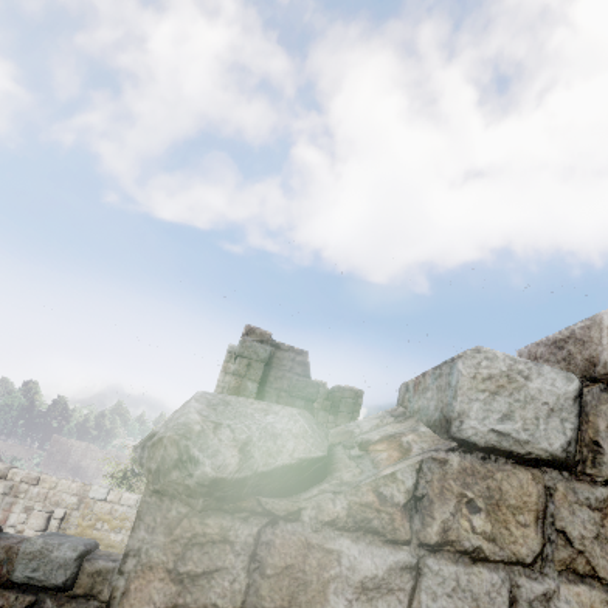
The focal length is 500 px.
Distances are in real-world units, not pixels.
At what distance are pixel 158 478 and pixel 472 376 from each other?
1429mm

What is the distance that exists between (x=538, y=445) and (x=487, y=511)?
403 millimetres

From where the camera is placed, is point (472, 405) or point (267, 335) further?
point (267, 335)

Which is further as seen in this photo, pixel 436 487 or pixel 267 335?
pixel 267 335

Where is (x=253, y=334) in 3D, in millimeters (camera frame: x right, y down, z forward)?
(-1288, 911, 13817)

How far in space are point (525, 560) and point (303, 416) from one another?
121cm

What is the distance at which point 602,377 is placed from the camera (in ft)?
8.05

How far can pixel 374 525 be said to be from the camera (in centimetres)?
203

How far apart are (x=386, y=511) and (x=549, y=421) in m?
0.93

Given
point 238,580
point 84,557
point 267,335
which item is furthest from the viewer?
point 267,335

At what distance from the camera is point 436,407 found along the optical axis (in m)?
2.47

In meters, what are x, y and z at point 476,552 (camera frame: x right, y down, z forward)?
(0.77, 1.11, 2.07)

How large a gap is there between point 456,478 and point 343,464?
53cm

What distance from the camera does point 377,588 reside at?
1957 mm

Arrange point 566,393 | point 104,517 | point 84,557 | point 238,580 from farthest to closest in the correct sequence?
point 104,517, point 84,557, point 566,393, point 238,580

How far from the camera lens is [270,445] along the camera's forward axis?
208cm

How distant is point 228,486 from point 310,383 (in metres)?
9.72

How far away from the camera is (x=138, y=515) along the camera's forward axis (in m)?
1.89

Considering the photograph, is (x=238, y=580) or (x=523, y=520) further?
(x=523, y=520)

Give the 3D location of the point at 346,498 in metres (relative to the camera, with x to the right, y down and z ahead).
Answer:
(0.19, 0.83, 2.04)

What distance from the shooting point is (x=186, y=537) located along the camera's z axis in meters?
1.90

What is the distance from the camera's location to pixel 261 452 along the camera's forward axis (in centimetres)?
203

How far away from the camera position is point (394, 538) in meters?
2.03
